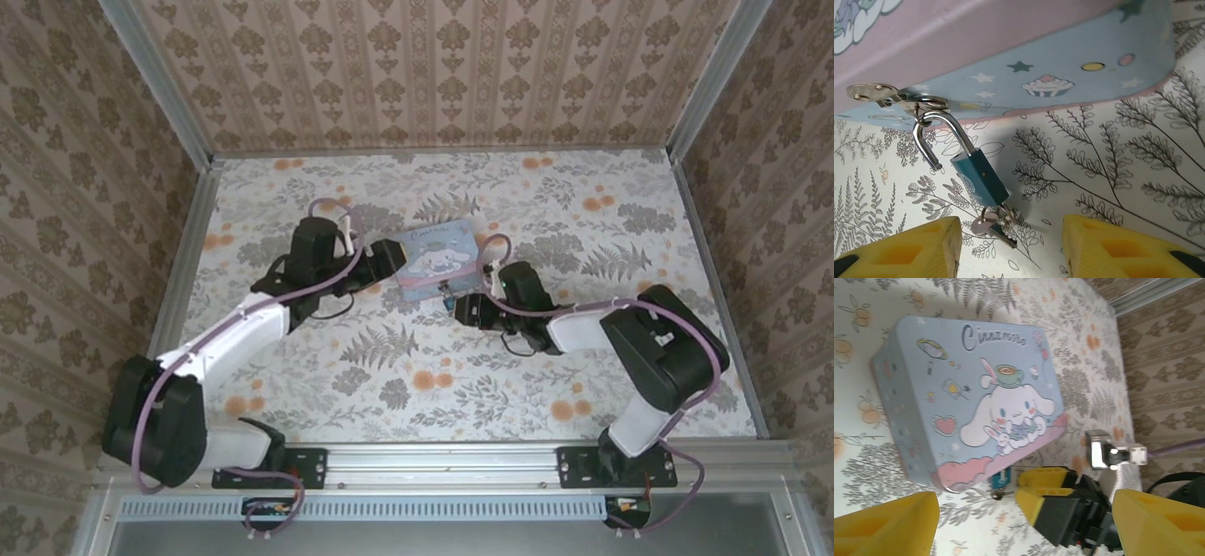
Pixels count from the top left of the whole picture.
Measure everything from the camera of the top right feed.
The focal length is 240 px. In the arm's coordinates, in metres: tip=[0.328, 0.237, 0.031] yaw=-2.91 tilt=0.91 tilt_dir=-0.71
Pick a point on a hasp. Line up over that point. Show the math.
Hasp: pixel (873, 92)
Spot straight below the gripper: (1036, 222)
Offset right in the image ≈ -0.022 m
Offset up in the image ≈ 0.046 m
Image right, in the arm's axes = (cos(yaw), sin(yaw)) = (cos(-2.91), sin(-2.91)) = (-0.973, -0.230)
Image up, in the arm's axes = (-sin(yaw), cos(yaw)) = (0.230, -0.973)
Move = offset right × image right + offset up × image up = -0.022 × (-0.973, -0.230) + 0.046 × (0.230, -0.973) = (0.032, -0.040) m
Target = tip + move = (0.328, 0.237) + (0.032, -0.040) = (0.360, 0.197) m
Length of the move = √(0.032² + (-0.040)²) = 0.051 m
Lined up already (within 0.02 m)? 0.051 ≥ 0.02, so no
